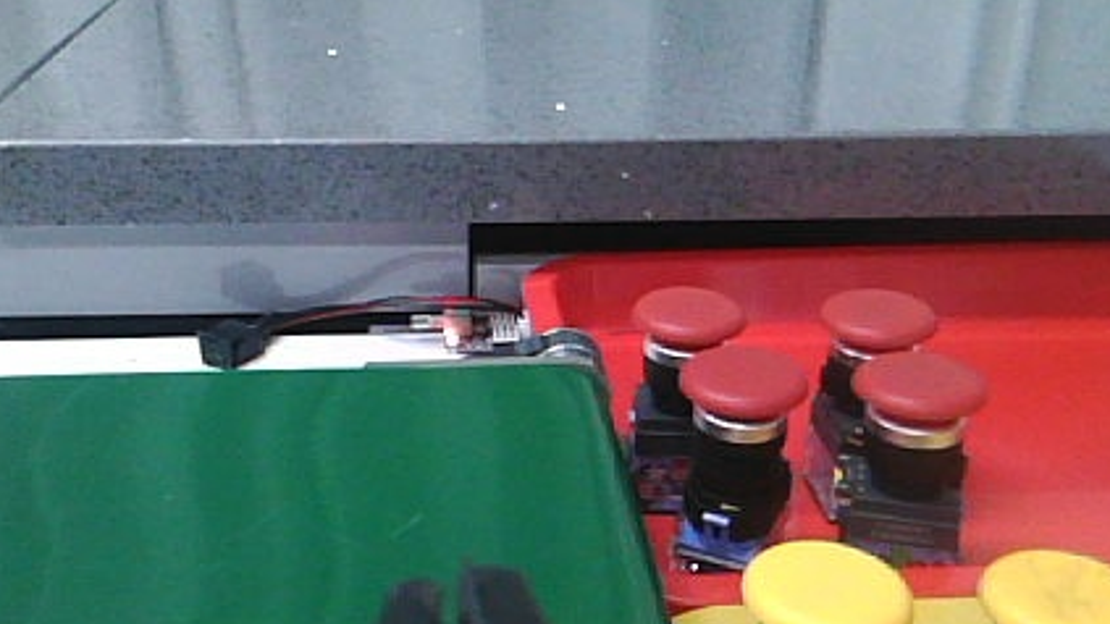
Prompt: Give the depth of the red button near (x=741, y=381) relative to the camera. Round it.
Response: 39 cm

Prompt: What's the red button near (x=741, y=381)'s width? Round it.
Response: 4 cm

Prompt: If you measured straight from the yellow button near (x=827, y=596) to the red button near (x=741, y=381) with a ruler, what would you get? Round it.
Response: 11 cm

